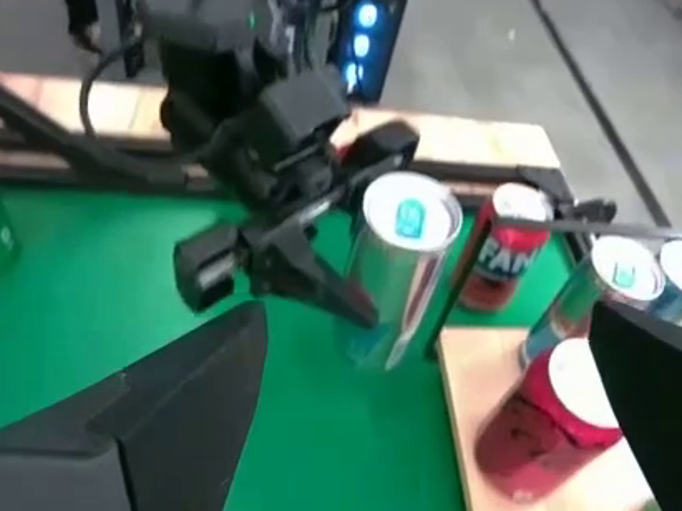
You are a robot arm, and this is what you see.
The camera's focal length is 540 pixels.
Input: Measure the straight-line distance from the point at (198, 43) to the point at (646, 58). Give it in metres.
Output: 3.298m
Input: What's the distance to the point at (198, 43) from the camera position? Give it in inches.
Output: 11.6in
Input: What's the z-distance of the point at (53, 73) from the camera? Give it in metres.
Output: 2.042m
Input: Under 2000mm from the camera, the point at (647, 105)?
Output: Nope
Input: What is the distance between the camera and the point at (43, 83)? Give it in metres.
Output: 0.655m
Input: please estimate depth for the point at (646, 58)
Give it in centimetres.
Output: 286.7cm
